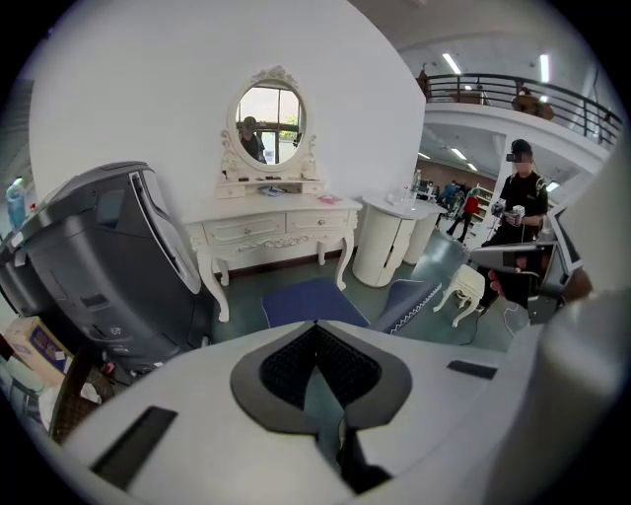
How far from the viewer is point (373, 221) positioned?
1.104 metres

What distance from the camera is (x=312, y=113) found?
809 millimetres

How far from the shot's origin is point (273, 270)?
1435 millimetres

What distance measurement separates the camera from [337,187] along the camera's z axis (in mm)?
1218

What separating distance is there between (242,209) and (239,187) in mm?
247

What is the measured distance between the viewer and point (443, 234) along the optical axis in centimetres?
285.4

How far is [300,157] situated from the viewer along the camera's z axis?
96.4cm

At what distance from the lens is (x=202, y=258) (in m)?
0.655

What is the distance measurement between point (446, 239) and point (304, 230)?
3.465 meters

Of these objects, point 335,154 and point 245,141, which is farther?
point 335,154

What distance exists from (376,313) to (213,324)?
4.142 ft

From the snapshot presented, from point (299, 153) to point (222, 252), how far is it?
82.7 centimetres

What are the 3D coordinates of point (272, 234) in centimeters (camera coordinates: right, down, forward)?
(-22.3, -8.4, 77.2)

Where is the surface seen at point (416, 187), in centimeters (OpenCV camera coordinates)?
(106.5, -64.9, 131.0)

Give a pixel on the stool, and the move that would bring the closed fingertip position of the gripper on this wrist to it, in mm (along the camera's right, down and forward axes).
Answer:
(307,301), offset (-42, 187, 561)

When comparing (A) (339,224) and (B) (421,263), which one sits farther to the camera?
(B) (421,263)

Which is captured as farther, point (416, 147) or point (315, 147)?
point (416, 147)

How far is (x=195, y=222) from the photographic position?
549 millimetres
